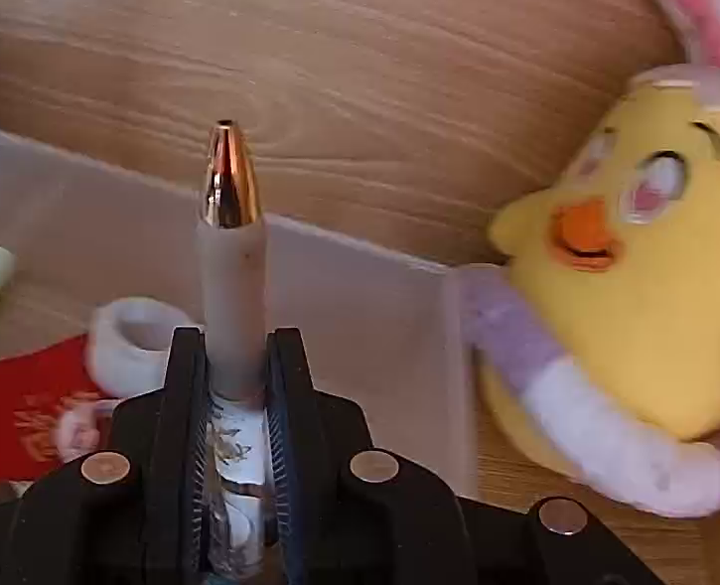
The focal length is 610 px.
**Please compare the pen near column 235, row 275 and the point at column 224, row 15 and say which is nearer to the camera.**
pen near column 235, row 275

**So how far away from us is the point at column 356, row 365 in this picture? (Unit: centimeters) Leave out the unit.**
25.9

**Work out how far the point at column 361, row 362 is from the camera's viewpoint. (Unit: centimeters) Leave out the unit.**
25.8

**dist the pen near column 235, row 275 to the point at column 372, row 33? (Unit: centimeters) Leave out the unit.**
22.3

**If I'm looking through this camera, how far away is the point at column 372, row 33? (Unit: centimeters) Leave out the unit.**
28.0

